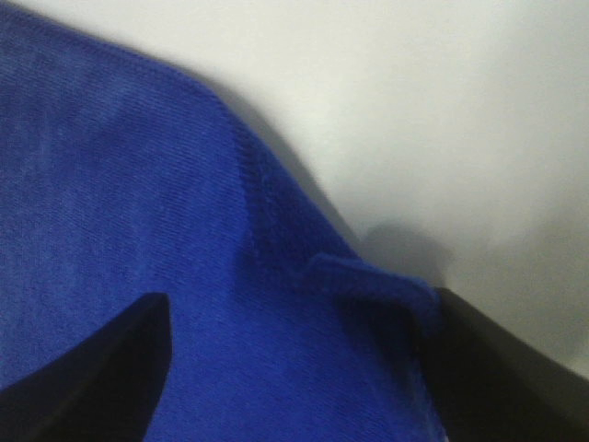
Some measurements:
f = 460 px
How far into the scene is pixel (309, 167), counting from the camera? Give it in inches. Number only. 5.2
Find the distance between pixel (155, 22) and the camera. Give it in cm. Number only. 14.0
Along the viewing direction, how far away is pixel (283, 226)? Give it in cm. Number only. 12.1
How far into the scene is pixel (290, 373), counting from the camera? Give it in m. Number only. 0.132
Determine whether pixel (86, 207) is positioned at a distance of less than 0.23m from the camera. yes
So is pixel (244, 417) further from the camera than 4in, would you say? yes
